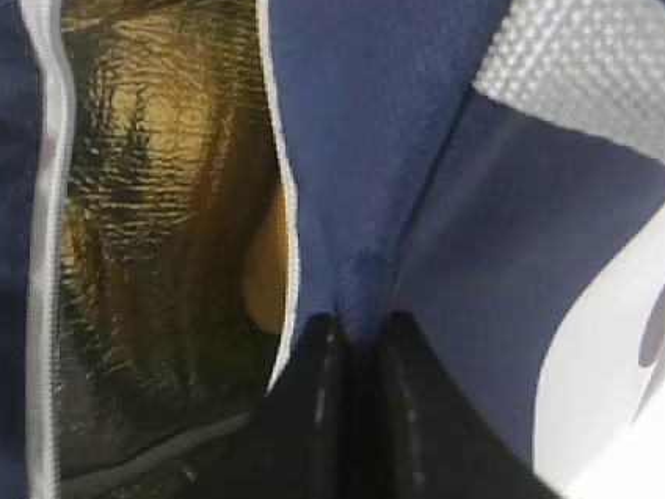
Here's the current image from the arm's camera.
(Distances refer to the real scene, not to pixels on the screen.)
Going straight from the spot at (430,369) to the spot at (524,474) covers 1 inch.
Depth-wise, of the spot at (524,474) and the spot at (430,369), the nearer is the spot at (524,474).
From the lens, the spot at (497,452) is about 3 inches away.
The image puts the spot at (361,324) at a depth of 4 inches.
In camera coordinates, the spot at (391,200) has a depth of 4 inches.
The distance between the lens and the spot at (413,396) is 4 inches.
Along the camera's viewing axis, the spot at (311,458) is 3 inches out.
